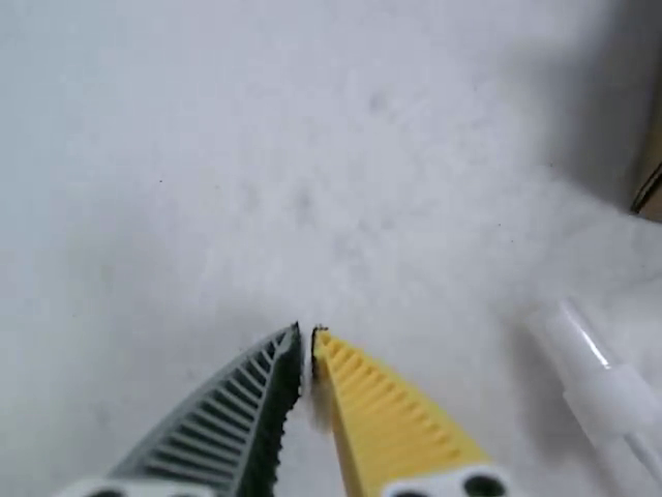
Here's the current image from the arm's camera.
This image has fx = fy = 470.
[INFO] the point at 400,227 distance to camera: 18.7 cm.
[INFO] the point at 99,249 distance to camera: 20.3 cm.
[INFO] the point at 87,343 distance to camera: 18.4 cm.
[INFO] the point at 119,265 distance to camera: 19.8 cm.
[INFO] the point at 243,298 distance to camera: 18.3 cm.
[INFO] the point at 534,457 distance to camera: 14.6 cm.
